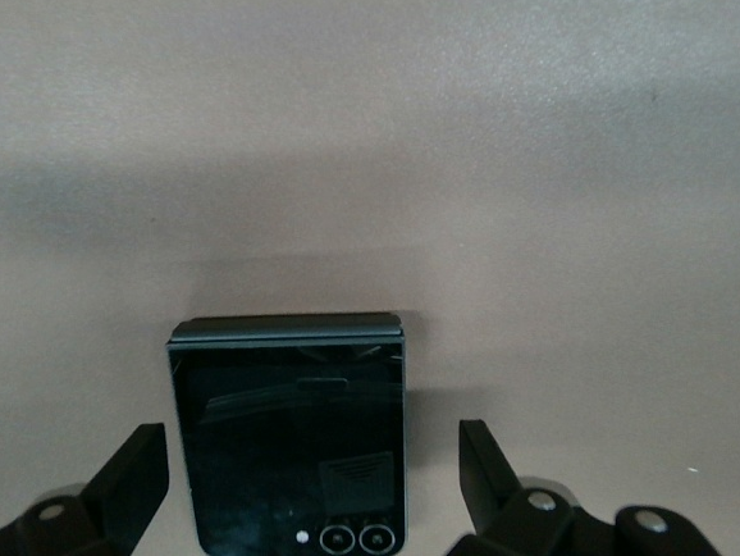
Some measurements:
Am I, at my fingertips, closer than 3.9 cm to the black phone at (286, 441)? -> Yes
